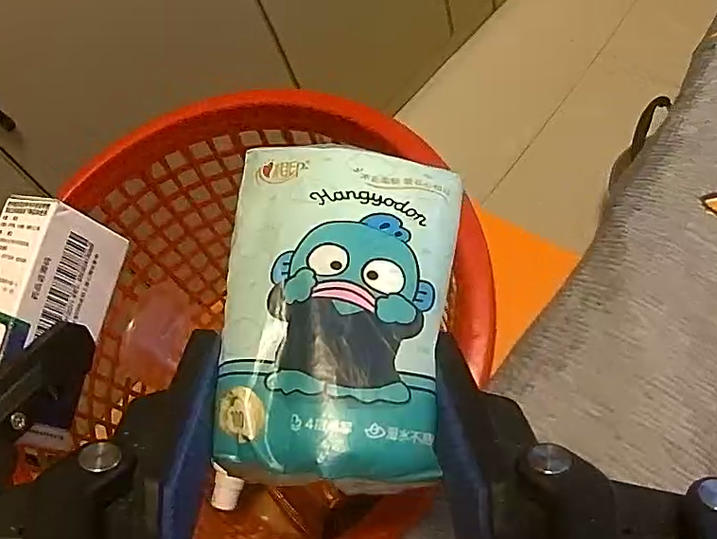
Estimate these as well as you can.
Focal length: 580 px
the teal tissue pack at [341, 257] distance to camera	11.3 cm
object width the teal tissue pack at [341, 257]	4.3 cm
